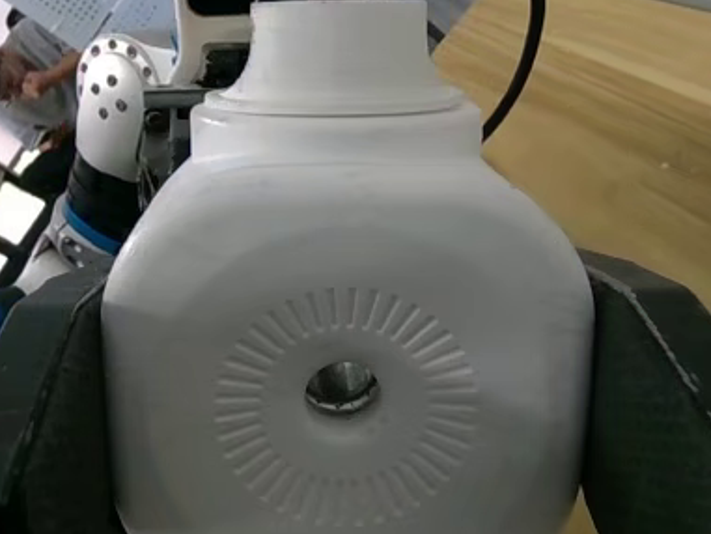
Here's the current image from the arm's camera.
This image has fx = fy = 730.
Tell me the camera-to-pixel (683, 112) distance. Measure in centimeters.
The camera is separated from pixel (683, 112) by 47.0 centimeters.
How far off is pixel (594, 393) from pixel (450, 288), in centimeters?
Pixel (450, 288) and pixel (594, 393) are 2.1 centimeters apart.
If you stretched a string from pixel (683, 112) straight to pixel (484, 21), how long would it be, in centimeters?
Measured point to point, pixel (683, 112) and pixel (484, 21) are 29.7 centimeters apart.
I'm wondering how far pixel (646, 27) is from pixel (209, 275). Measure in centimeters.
Taking depth into account, pixel (209, 275) and pixel (646, 27) are 53.5 centimeters apart.
